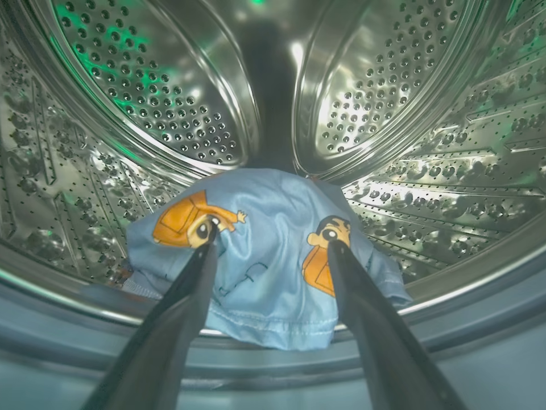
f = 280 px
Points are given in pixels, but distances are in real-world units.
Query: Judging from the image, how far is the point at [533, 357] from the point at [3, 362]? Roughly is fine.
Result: 24 cm
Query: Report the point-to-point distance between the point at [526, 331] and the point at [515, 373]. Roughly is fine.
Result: Close to 2 cm.
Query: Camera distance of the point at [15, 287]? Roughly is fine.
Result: Depth: 14 cm.
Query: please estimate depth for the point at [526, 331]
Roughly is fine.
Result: Around 13 cm.
